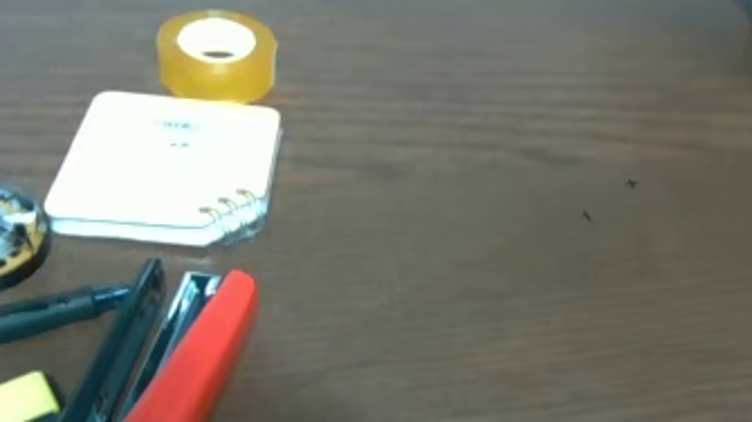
### Would shoving the notebook rightward bring it closer to the middle of the picture?
yes

### For the shortest reach from an image edge to the notebook, should the arm enter from the left or right edge?
left

